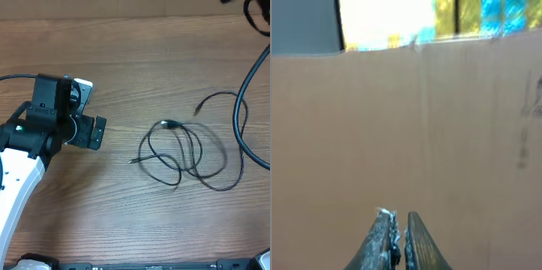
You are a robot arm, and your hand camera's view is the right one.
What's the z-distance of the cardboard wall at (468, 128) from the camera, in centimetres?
About 47.4 centimetres.
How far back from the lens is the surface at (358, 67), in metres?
About 0.535 metres.
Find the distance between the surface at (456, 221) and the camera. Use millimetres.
About 539 millimetres.
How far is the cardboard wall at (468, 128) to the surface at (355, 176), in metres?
About 0.316 metres.
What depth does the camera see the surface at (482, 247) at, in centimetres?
About 53.2 centimetres.
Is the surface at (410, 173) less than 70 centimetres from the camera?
Yes.
